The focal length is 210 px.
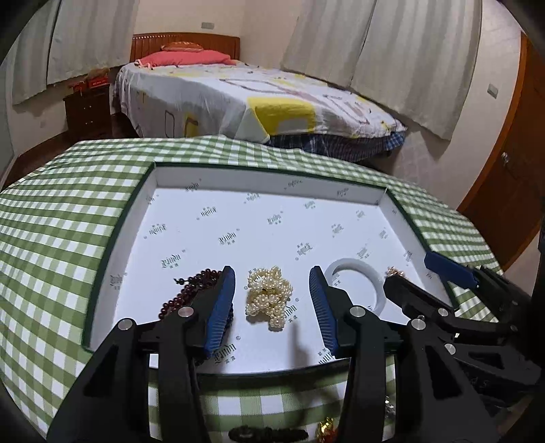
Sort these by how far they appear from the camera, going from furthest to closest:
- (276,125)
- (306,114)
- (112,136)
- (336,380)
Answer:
(112,136)
(306,114)
(276,125)
(336,380)

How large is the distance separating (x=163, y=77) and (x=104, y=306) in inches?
34.67

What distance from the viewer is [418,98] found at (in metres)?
1.059

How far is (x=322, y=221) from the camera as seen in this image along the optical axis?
0.825ft

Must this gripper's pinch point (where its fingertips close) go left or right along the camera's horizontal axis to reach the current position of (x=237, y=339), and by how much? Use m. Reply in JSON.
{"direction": "left", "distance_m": 0.026}

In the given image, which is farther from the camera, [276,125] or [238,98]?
[276,125]

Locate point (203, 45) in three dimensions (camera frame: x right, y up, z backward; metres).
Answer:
(-0.803, 2.022, -1.712)

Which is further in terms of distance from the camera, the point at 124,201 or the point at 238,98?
the point at 238,98

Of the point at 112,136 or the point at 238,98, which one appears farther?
the point at 112,136

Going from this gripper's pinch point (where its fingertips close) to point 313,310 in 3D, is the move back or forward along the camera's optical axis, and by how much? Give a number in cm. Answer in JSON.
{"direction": "forward", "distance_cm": 3.4}

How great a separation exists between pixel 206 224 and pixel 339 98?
1024mm

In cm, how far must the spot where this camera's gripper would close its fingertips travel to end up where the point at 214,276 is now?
5.2

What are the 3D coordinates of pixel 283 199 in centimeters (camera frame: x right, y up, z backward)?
(1.3, 2.6, -26.5)

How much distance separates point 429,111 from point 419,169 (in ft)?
1.559

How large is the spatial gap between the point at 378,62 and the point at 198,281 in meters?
1.810

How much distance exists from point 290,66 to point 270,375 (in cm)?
224.2

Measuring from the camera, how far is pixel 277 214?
0.244 m

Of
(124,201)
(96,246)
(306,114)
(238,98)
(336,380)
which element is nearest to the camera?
(336,380)

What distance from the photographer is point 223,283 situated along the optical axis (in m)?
0.100

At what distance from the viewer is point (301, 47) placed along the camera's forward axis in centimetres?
147.0

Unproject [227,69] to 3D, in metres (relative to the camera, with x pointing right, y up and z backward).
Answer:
(-0.306, 1.022, -1.131)

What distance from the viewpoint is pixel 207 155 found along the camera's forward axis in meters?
0.308

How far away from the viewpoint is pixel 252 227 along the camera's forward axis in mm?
220

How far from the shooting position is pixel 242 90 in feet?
1.508

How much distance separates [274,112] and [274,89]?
21.7cm

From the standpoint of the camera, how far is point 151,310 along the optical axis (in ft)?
0.432

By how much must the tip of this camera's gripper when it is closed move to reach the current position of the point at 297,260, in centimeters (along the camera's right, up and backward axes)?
(2.5, -0.4, -7.1)
